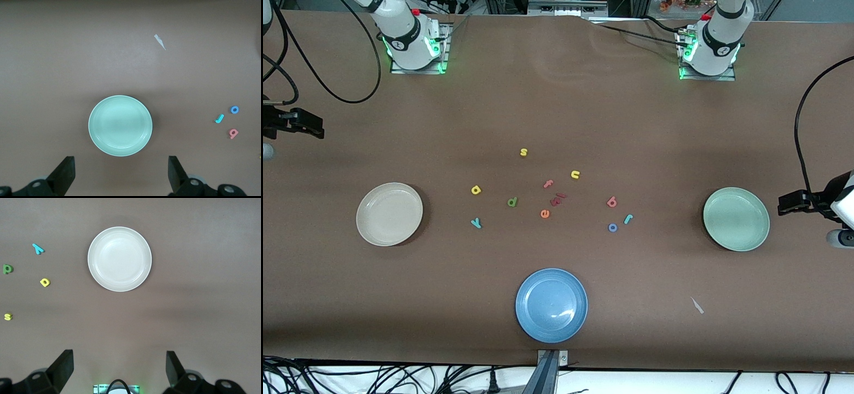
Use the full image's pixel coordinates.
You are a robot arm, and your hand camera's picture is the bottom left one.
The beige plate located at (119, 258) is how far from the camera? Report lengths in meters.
0.509 m

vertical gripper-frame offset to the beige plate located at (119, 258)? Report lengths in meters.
Up 0.140 m

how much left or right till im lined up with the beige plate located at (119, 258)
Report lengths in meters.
Left 0.025 m

